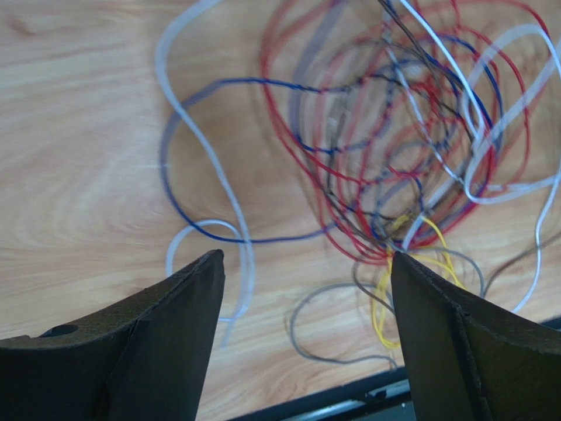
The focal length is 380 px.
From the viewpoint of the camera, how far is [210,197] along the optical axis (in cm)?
21.0

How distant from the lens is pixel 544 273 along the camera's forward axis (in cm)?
27.5

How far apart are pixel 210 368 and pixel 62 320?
3.64 inches

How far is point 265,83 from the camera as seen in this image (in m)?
0.194

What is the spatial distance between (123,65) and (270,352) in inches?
7.51

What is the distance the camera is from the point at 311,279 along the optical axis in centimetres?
24.0

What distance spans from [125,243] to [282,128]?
0.105 m

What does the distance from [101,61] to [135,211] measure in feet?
0.244

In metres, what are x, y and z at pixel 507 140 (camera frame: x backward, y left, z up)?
(-0.228, -0.143, 0.044)

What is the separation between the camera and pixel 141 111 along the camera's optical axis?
0.189 metres

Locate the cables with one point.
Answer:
[404, 149]

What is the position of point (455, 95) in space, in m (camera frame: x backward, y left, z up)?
(-0.212, -0.101, 0.067)

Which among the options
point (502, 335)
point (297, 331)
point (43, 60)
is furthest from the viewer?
point (297, 331)

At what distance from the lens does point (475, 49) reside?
0.204 meters

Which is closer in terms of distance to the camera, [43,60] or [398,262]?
[398,262]

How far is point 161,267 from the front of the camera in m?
0.221

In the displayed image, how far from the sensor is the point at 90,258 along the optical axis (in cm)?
21.2

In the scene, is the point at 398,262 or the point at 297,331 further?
the point at 297,331
